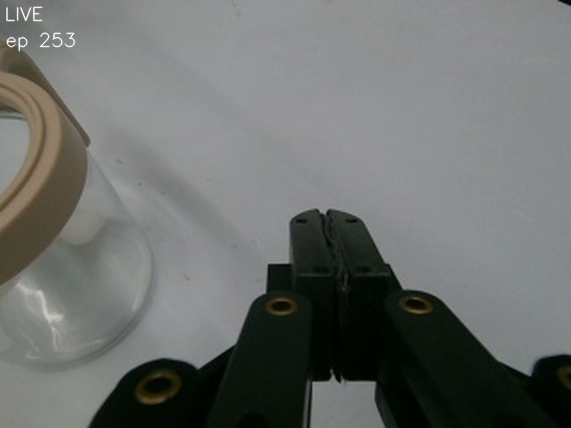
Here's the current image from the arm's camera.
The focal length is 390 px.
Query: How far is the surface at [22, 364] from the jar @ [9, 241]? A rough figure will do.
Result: Just about 9 cm.
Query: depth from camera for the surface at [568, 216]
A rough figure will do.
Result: Roughly 20 cm from the viewpoint.
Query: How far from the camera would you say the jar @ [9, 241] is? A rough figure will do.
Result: The depth is 10 cm.
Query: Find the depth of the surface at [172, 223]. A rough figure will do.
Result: It's roughly 20 cm from the lens.
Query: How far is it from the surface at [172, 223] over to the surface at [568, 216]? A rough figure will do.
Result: About 21 cm, straight-line.
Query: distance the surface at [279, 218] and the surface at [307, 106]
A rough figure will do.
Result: They're about 8 cm apart.
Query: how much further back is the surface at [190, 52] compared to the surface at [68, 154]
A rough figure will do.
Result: About 16 cm.
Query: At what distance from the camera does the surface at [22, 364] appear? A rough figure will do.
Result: Maybe 17 cm.
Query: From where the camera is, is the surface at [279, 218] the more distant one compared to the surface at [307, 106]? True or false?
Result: False.
